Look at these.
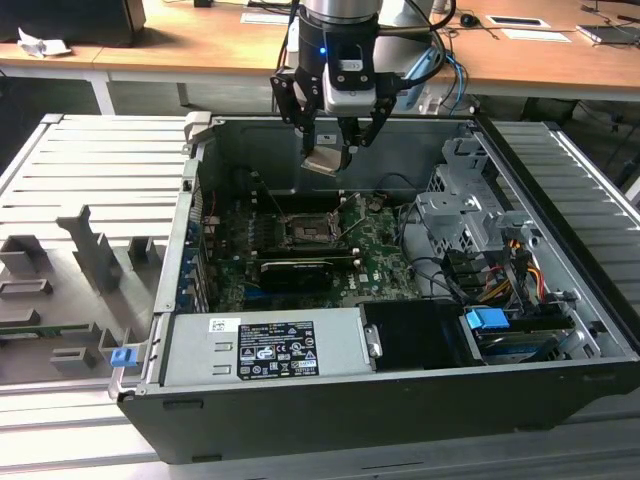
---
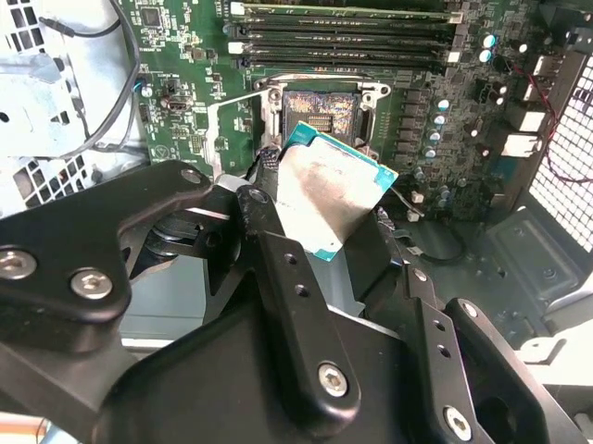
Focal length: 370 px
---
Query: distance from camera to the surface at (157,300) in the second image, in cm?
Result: 32.9 centimeters, roughly.
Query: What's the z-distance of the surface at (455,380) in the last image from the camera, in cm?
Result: Roughly 7.5 centimeters from the viewpoint.
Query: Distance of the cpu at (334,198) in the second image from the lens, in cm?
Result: 14.4 centimeters from the camera.
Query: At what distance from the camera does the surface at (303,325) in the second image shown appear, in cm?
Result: Roughly 6.9 centimeters.
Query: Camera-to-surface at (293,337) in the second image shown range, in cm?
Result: It's roughly 6.6 centimeters from the lens.
